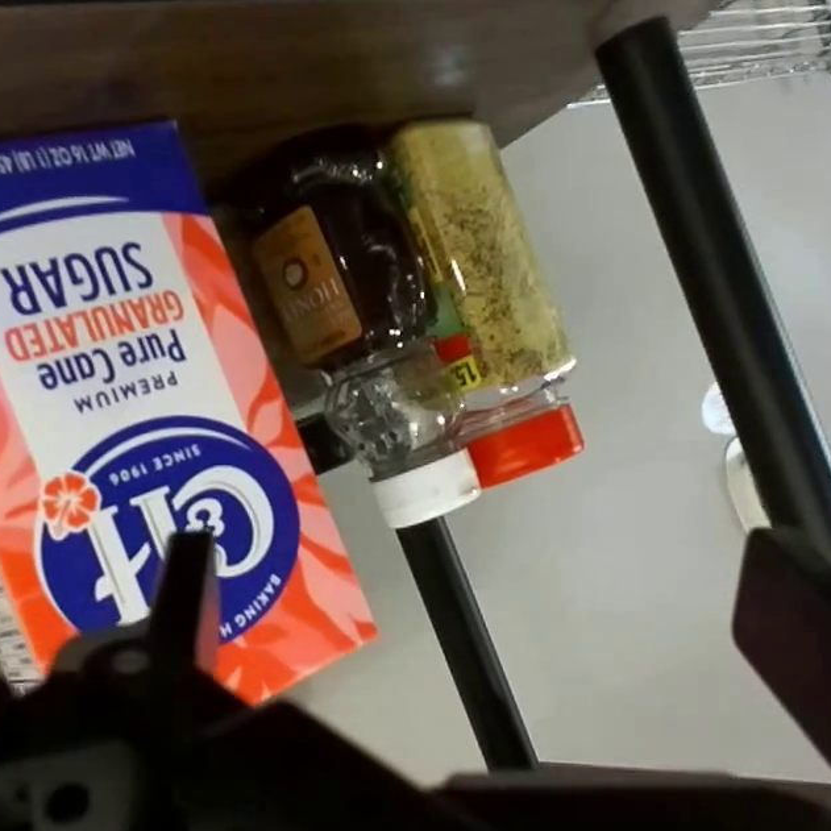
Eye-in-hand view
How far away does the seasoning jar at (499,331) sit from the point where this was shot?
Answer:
About 37.9 centimetres.
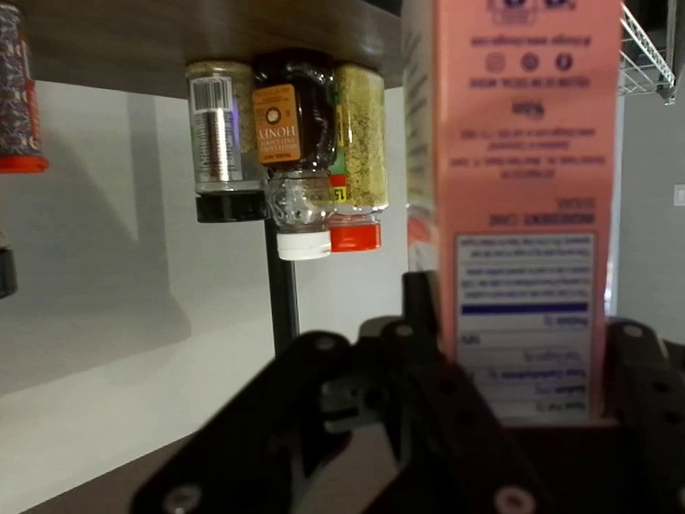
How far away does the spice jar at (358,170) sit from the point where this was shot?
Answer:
About 41.3 centimetres.
